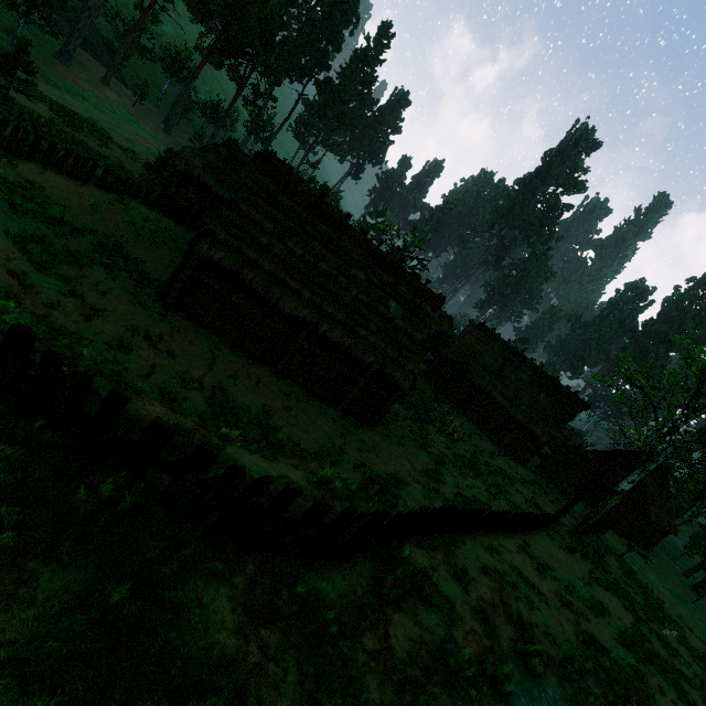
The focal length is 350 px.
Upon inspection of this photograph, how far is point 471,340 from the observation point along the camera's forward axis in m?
36.5

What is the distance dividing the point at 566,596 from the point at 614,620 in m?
2.99

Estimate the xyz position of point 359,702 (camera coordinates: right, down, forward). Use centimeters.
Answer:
(9, 499, 504)

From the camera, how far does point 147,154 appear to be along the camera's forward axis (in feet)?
102

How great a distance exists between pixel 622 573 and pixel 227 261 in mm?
27651

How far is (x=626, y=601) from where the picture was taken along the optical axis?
16.7 metres

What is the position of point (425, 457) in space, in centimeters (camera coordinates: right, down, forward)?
(409, 590, 1997)

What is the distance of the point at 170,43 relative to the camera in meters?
54.4

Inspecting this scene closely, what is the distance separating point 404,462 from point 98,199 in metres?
20.5

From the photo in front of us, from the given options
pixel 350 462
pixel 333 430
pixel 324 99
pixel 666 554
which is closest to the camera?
pixel 350 462

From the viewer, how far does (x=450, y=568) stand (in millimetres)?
10031

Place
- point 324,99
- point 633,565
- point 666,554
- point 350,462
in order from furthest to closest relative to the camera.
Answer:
point 324,99 → point 666,554 → point 633,565 → point 350,462

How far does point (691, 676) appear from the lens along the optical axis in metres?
14.2

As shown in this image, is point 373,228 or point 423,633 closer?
point 423,633

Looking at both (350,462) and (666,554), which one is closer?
(350,462)

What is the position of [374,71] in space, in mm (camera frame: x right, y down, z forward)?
(3879, -50826, 63656)

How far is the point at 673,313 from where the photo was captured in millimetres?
71938

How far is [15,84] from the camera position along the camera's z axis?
922 inches

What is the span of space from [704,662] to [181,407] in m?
26.7

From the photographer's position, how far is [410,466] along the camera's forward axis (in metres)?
17.7

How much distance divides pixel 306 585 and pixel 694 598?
159ft

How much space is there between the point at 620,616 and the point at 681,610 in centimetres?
2045

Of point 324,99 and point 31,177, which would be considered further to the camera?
point 324,99
